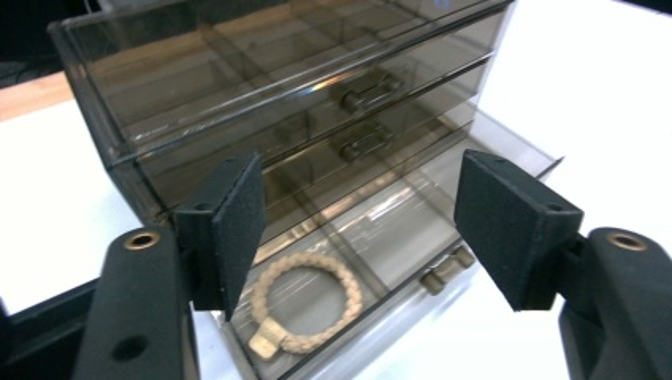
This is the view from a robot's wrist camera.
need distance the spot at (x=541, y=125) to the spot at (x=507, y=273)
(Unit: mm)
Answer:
257mm
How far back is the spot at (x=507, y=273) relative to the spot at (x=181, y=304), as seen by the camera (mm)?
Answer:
27mm
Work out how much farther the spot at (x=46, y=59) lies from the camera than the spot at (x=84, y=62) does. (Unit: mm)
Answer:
1552mm
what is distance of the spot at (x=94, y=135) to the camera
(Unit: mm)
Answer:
125mm
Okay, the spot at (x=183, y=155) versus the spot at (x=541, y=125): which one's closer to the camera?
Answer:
the spot at (x=183, y=155)
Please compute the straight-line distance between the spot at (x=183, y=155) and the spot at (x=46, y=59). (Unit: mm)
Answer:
2204mm
